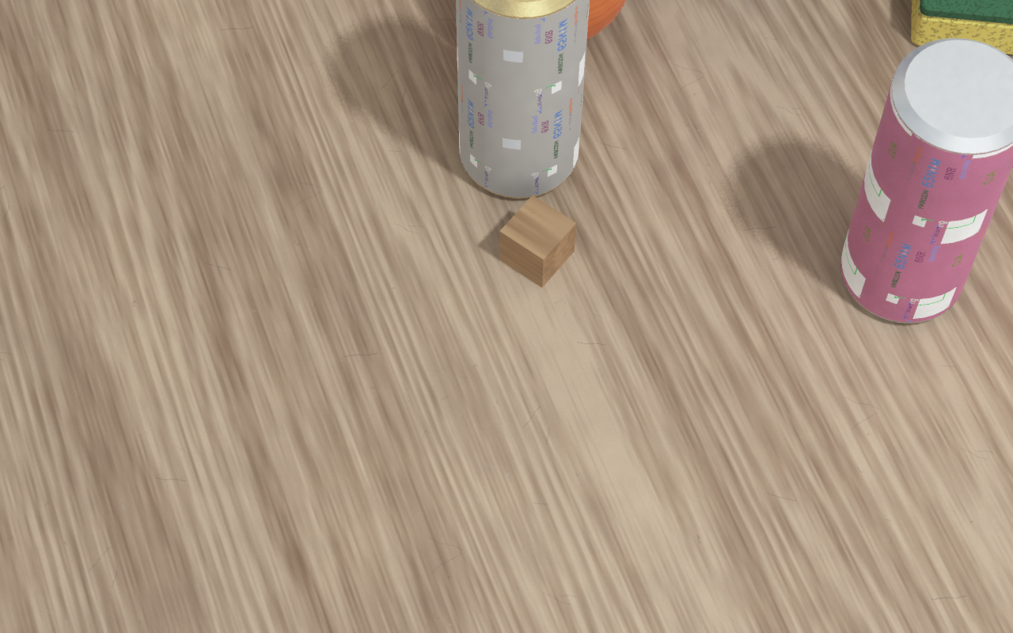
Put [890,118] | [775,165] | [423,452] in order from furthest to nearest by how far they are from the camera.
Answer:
[775,165] > [423,452] > [890,118]

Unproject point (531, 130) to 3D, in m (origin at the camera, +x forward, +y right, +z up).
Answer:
(0.826, 0.010, 0.077)

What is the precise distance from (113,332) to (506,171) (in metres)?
0.179

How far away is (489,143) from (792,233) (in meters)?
0.139

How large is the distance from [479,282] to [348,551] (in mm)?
134

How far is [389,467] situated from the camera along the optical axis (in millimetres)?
810

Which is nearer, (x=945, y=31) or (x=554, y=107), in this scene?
(x=554, y=107)

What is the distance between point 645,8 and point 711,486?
0.803ft

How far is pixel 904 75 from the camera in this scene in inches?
29.28

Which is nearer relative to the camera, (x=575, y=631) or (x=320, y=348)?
(x=575, y=631)

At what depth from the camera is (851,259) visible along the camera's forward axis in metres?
0.833

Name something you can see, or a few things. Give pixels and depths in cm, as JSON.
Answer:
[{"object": "can", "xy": [931, 180], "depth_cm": 75.0}]

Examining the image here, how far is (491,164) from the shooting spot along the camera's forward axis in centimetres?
85.2

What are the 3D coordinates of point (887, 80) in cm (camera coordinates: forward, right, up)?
(90.8, 17.3, 10.7)

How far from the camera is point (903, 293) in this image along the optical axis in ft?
2.692

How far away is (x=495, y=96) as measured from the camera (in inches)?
31.83

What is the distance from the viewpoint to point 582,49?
0.805m

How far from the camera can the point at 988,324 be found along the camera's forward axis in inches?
33.26
